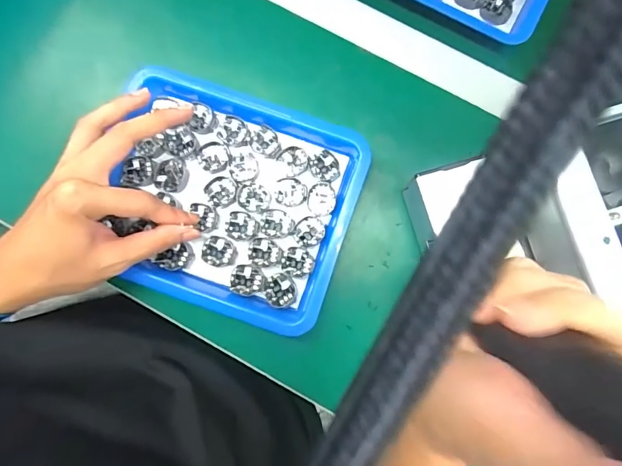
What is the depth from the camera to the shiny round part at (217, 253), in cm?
34.5
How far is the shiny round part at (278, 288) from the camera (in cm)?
34.1
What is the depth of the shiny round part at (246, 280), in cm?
34.0
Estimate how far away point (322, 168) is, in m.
0.35
